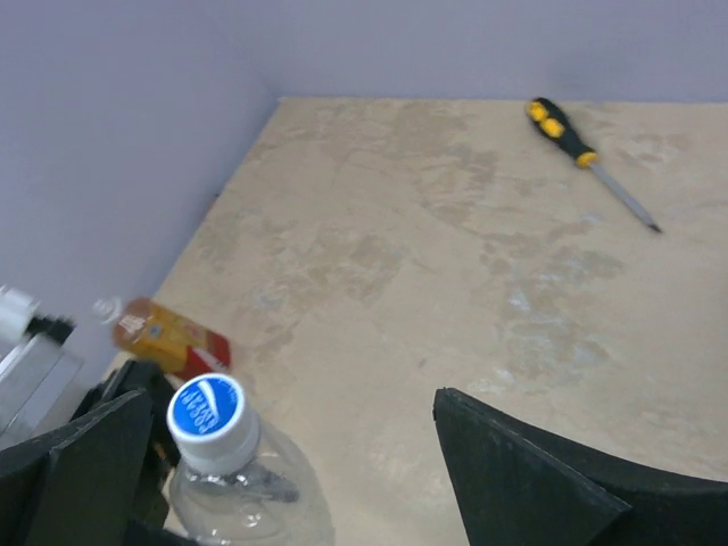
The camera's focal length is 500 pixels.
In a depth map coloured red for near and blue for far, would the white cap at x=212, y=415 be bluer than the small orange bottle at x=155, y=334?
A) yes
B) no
B

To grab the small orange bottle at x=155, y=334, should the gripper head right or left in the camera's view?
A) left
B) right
A

